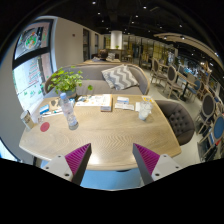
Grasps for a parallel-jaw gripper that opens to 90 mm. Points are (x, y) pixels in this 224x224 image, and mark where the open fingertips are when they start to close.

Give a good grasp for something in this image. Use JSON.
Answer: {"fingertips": [[58, 104], [69, 95]]}

